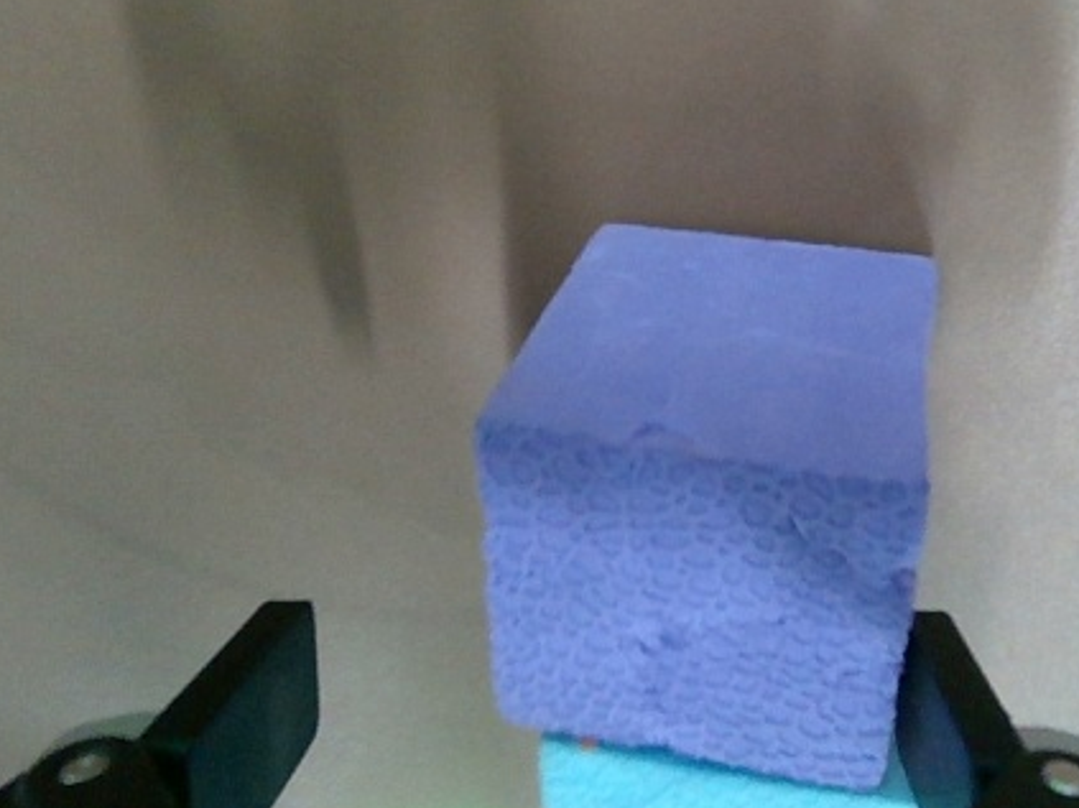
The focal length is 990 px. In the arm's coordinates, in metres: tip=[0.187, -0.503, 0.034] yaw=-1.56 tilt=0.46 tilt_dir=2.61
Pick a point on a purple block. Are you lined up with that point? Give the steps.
Purple block: at (700, 439)
Going straight down, the gripper lands at: (609, 659)
Gap right in the picture ≈ 0.019 m
Gap up in the picture ≈ 0.055 m
Picture right, in the arm's axes = (cos(yaw), sin(yaw)) = (cos(-1.56), sin(-1.56)) = (0.011, -1.000)
Picture up, in the arm's axes = (-sin(yaw), cos(yaw)) = (1.000, 0.011)
Move = gap right × picture right + gap up × picture up = 0.019 × (0.011, -1.000) + 0.055 × (1.000, 0.011) = (0.055, -0.018) m
Target = tip + move = (0.187, -0.503) + (0.055, -0.018) = (0.242, -0.521) m
Distance to move = √(0.055² + (-0.018)²) = 0.058 m
Lined up (within 0.02 m)? 0.058 ≥ 0.02, so no
